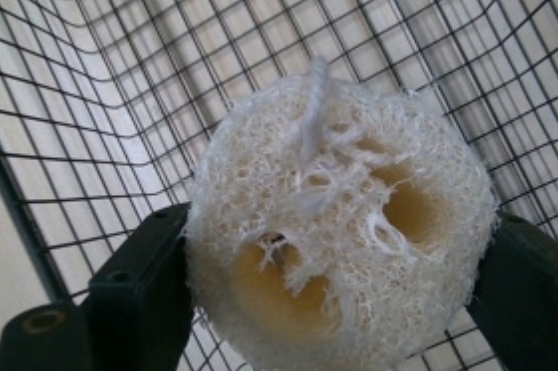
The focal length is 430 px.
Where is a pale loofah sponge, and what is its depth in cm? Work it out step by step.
Position in the image: (339, 224)
Edge pixels: (195, 179), (471, 284)
Apparent size = √((471 − 195)² + (284 − 179)²) = 295 px
Physical size ≈ 5.0 cm
Depth = focal length × physical size ÷ apparent size = 430 × 5.0 ÷ 295 = 7.3 cm
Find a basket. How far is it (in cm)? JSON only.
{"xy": [102, 54], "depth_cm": 18.5}
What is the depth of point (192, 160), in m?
0.181
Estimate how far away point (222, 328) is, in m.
0.077
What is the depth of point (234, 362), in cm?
18.2
